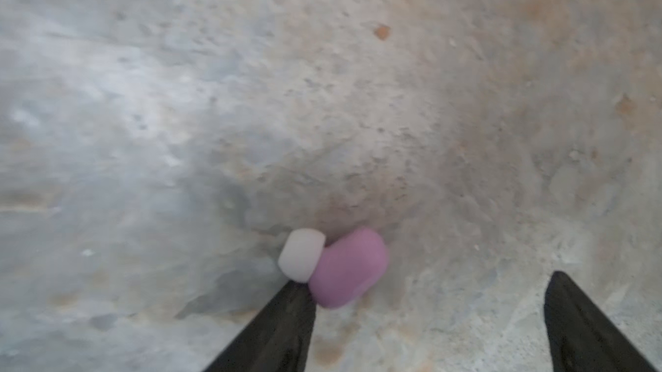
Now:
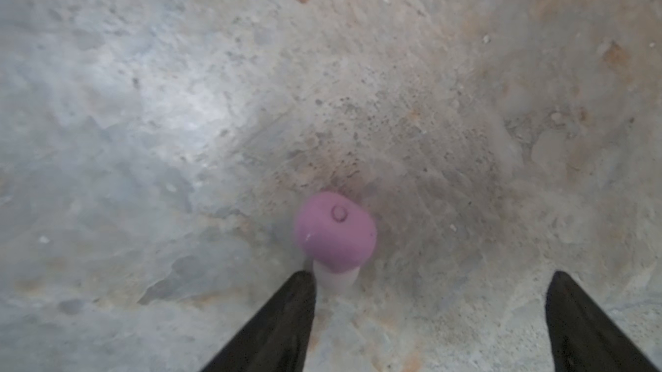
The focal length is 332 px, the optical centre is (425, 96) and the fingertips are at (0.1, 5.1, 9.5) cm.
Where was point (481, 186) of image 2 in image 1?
[505, 212]
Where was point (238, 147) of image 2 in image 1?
[299, 168]
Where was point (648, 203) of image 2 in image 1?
[632, 229]
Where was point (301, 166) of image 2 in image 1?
[354, 187]
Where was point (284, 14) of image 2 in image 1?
[363, 48]
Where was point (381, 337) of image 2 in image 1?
[400, 348]
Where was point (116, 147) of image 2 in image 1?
[181, 162]
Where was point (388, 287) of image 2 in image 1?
[414, 302]
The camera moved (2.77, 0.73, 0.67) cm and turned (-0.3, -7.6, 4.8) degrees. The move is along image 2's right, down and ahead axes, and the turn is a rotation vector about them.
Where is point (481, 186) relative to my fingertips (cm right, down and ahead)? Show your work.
Match in image 1: (505, 212)
Lens distortion: small
Without the rotation = (505, 212) rotated by (0.3, 7.6, -4.8) degrees = (563, 206)
Disparity in x = 563 − 481 = 82 px
Pixels from centre = 563 − 425 = 138 px
Depth = (focal length × move right − pixels from centre × move ahead) ÷ disparity = (332 × 2.77 − 138 × 0.67) ÷ 82 = (919.64 − 92.46) ÷ 82 = 827.18 ÷ 82 = 10.1 cm
Right of the camera = (x − centre x) × depth ÷ focal length = (481 − 425) × 10.1 ÷ 332 = 1.7 cm
Down from the camera = (y − centre y) × depth ÷ focal length = (186 − 96) × 10.1 ÷ 332 = 2.7 cm
From the fingertips = (right, down, depth) − fingertips = (1.7, 2.7, 10.1) − (0.1, 5.1, 9.5) = (1.6, -2.4, 0.6) cm
Would the fingertips close on that exact spot? no
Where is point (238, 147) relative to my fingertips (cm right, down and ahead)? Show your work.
Match in image 1: (299, 168)
Lens distortion: small
Without the rotation = (299, 168) rotated by (0.3, 7.6, -4.8) degrees = (353, 172)
Disparity in x = 353 − 238 = 115 px
Pixels from centre = 353 − 425 = -72 px
Depth = (focal length × move right − pixels from centre × move ahead) ÷ disparity = (332 × 2.77 − (-72) × 0.67) ÷ 115 = (919.64 − (-48.24)) ÷ 115 = 967.88 ÷ 115 = 8.4 cm
Right of the camera = (x − centre x) × depth ÷ focal length = (238 − 425) × 8.4 ÷ 332 = -4.7 cm
Down from the camera = (y − centre y) × depth ÷ focal length = (147 − 96) × 8.4 ÷ 332 = 1.3 cm
From the fingertips = (right, down, depth) − fingertips = (-4.7, 1.3, 8.4) − (0.1, 5.1, 9.5) = (-4.8, -3.8, -1.1) cm
Would the fingertips close on that exact spot? no
